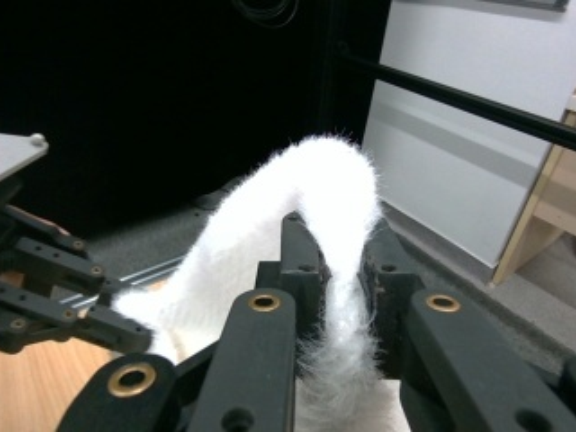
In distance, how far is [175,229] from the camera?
65.36 inches

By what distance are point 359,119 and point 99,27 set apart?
87.3 cm

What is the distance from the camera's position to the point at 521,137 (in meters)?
1.184

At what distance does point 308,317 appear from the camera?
8.4 centimetres

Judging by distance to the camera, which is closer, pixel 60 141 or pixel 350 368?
pixel 350 368

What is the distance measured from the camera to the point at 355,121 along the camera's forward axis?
1.447 metres

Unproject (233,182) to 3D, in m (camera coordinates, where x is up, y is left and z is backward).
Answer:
(0.149, 0.244, -1.765)

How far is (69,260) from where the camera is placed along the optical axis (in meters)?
0.229

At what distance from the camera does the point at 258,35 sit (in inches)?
53.86

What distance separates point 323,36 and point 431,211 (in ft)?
2.565

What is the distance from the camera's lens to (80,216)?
4.710 ft

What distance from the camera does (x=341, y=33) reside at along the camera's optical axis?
1.257 m

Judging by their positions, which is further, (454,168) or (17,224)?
(454,168)

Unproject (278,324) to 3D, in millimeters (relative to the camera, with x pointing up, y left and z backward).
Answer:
(-18, 2, -64)

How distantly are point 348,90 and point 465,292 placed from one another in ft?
2.746

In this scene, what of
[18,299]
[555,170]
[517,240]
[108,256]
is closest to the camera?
[18,299]

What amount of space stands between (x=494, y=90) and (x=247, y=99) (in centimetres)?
86.6

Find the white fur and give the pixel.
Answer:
(326, 193)
